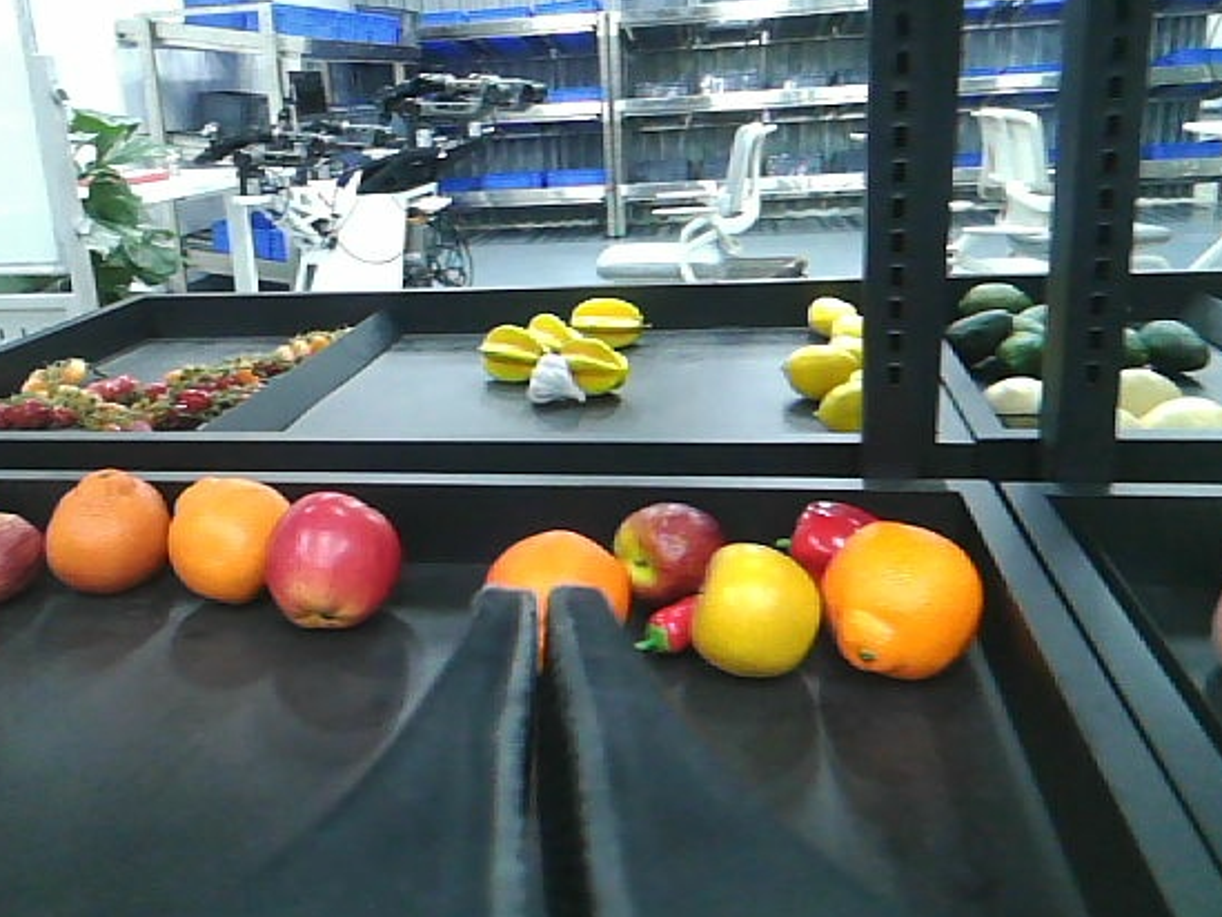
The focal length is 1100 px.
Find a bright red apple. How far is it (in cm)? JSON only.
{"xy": [332, 555], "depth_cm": 74.9}
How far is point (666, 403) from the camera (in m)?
1.262
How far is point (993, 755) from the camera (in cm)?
59.9
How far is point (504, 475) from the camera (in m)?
0.961
